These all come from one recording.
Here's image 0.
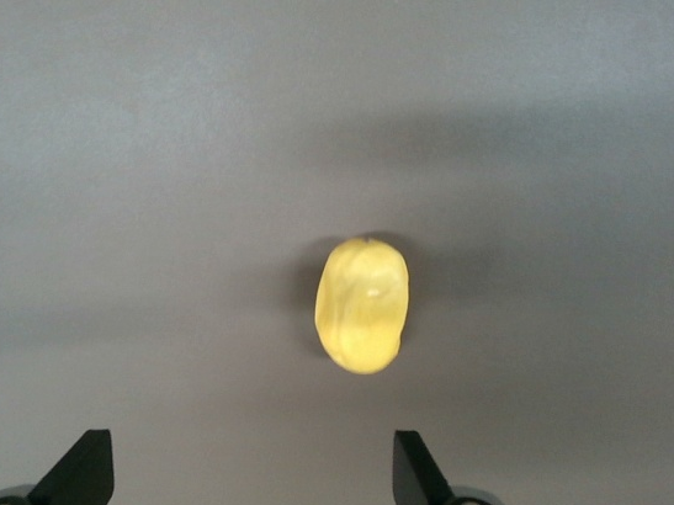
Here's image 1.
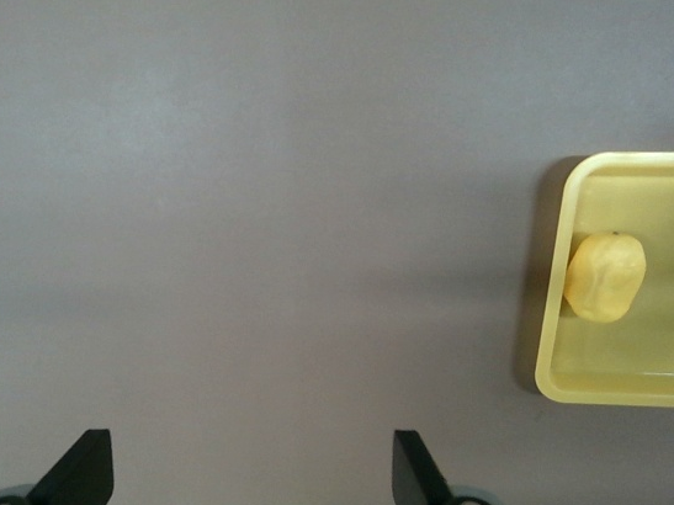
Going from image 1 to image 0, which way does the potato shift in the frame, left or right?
left
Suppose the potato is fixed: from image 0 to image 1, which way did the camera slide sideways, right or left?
left
